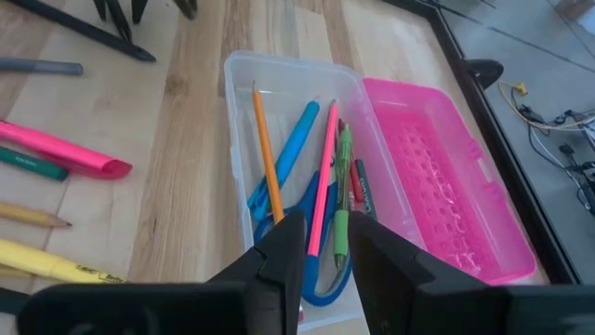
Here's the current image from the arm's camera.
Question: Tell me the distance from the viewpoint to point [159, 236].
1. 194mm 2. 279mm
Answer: 1.

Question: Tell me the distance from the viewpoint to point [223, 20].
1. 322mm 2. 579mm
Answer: 1.

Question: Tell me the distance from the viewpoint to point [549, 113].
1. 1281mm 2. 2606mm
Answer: 2.

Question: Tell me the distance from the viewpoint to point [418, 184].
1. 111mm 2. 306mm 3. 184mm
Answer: 2.

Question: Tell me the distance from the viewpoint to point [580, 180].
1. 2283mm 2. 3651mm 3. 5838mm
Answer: 1.

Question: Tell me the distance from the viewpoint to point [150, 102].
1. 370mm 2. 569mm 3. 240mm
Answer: 3.

